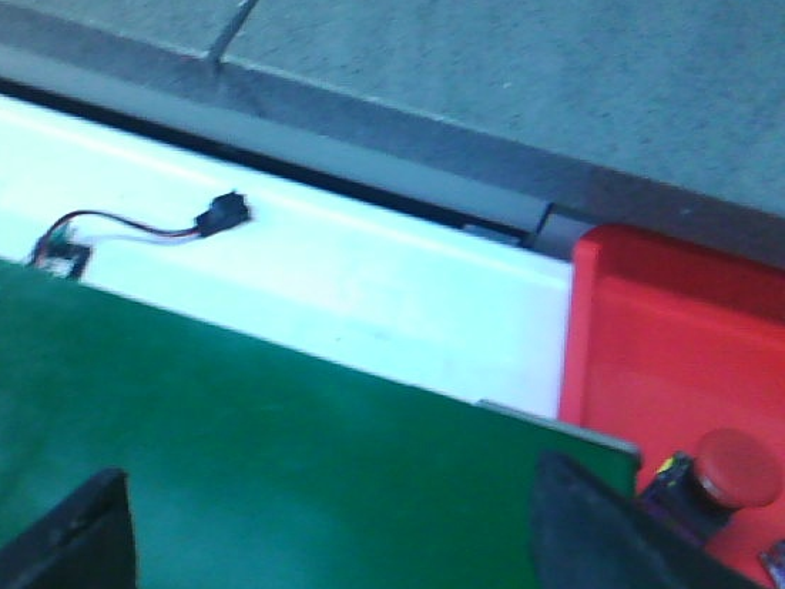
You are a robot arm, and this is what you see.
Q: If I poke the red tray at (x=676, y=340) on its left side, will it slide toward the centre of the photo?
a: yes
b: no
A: b
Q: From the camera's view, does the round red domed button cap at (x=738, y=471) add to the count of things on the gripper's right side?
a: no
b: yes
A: b
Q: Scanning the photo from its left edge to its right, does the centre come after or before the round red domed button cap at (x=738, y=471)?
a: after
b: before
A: b
